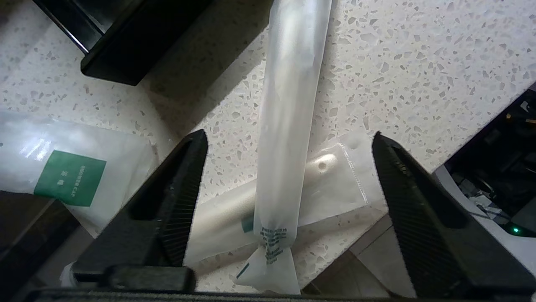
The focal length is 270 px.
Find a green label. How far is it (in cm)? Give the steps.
Location: (68, 178)
Edge pixels: (62, 202), (77, 155)
Span in the image = sqrt((77 - 62)**2 + (202 - 155)**2) = 49 px
True span ~ 2.7 cm
Distance from the camera = focal length * true span / span in the image = 270 * 2.7 / 49 = 14.9 cm
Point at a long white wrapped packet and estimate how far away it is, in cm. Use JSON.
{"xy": [289, 105], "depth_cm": 14.3}
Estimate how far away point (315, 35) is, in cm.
14.7
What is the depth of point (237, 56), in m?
0.171
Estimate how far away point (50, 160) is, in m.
0.154
